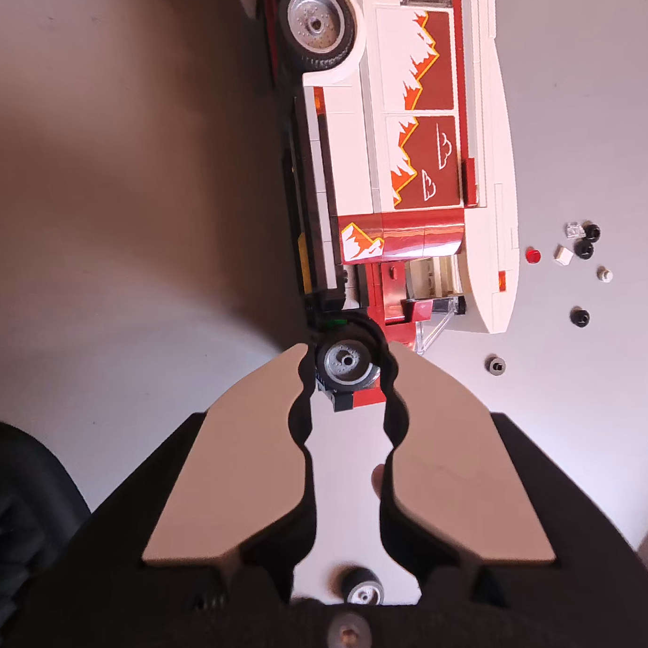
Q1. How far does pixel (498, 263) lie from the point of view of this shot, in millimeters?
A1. 146

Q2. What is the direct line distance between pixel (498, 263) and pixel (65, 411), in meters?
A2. 0.203

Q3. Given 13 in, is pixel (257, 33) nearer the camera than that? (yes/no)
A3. Yes.

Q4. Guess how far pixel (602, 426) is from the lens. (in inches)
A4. 9.4

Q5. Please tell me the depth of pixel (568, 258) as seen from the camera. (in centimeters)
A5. 22.8

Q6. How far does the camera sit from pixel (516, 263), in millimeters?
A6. 148

